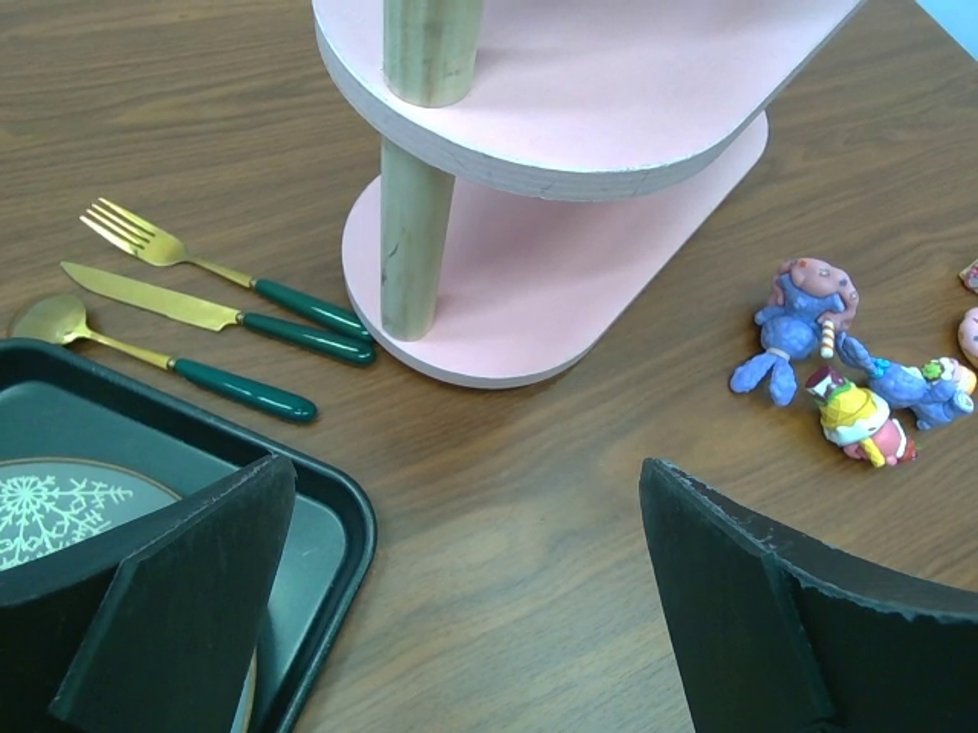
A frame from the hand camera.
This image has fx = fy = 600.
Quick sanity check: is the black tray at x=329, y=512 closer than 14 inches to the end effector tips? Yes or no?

Yes.

